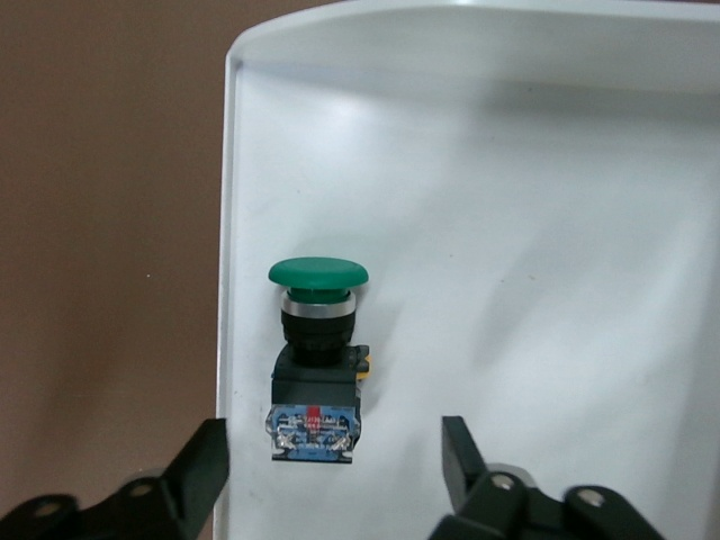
the spot at pixel x=179, y=370 depth estimate: 27.8 cm
farther object (the spot at pixel x=611, y=236 | the spot at pixel x=439, y=48): The spot at pixel x=611, y=236
the spot at pixel x=439, y=48–the button at x=317, y=350 distance: 12.8 cm
measured distance the spot at pixel x=611, y=236 to the spot at pixel x=179, y=370: 25.8 cm
est. distance the spot at pixel x=242, y=77 to the spot at pixel x=557, y=189: 14.7 cm
the spot at pixel x=252, y=277 behind the button at x=317, y=350 (depth): 2.6 cm
camera range to the spot at pixel x=242, y=77: 18.7 cm
distance from camera to the spot at pixel x=557, y=189: 19.5 cm
